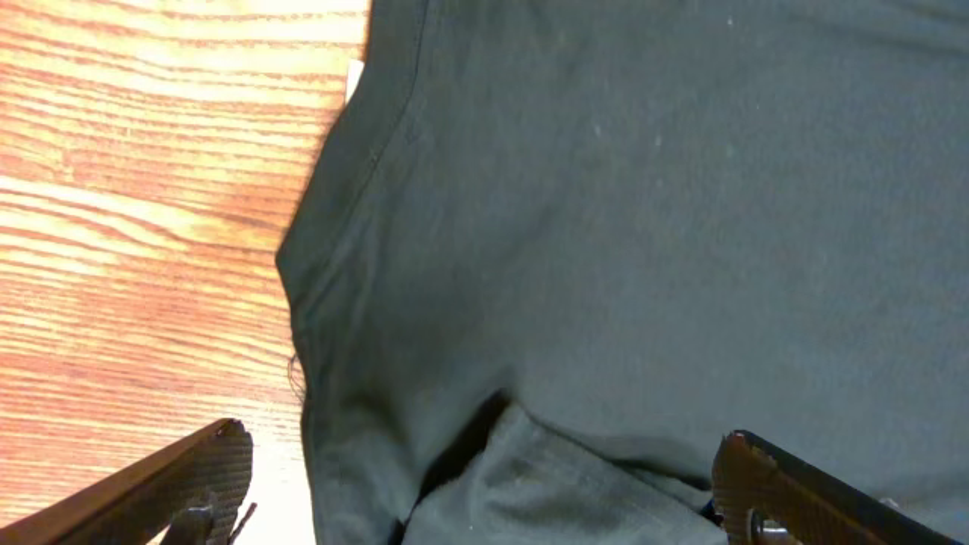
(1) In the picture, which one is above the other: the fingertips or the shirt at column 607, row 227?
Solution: The shirt at column 607, row 227.
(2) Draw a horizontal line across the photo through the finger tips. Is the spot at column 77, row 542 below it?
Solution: Yes.
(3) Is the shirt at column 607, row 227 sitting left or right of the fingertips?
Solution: Right.
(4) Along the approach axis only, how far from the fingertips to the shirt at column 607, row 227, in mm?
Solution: 140 millimeters.
